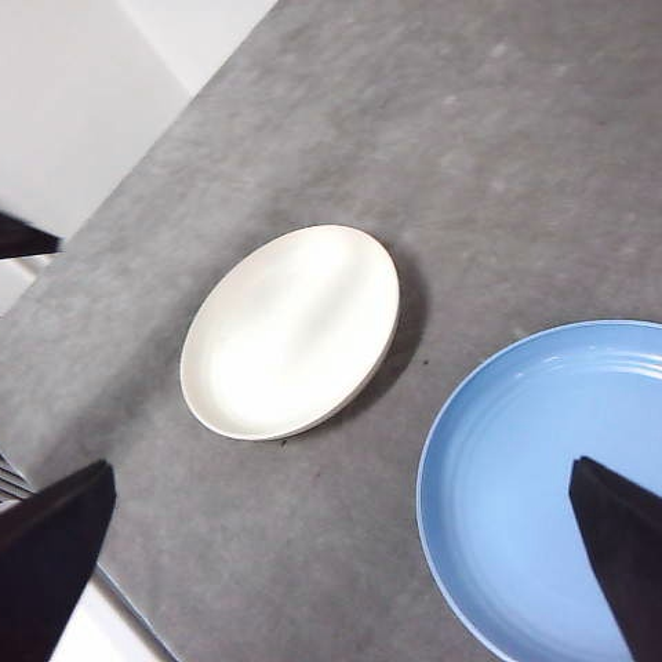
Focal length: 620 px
Does the white plate near (290, 331) sit on the left-hand side of the gripper in this picture?
a) No b) Yes

b) Yes

Does the blue plate near (635, 428) sit on the left-hand side of the gripper in this picture?
a) Yes b) No

b) No

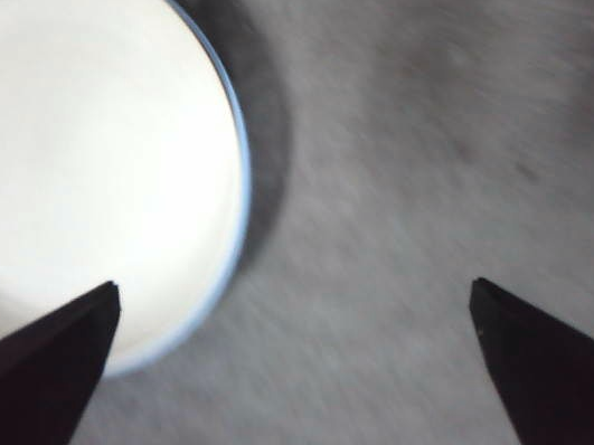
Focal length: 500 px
Does the white plate near (75, 155) sit on the left-hand side of the gripper in this picture?
a) No b) Yes

b) Yes

Does the blue plate near (243, 178) sit on the left-hand side of the gripper in this picture?
a) Yes b) No

a) Yes

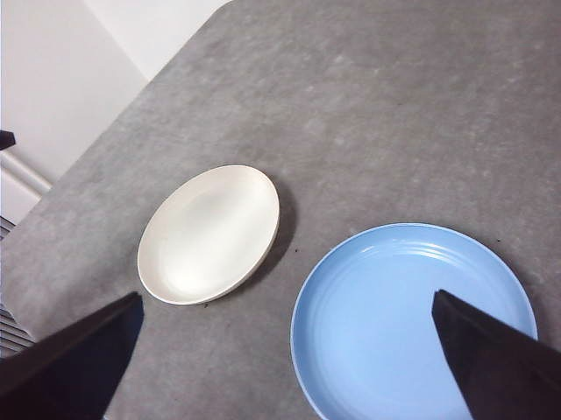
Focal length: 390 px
Does the white plate near (211, 232) sit on the left-hand side of the gripper in this picture?
a) No b) Yes

b) Yes

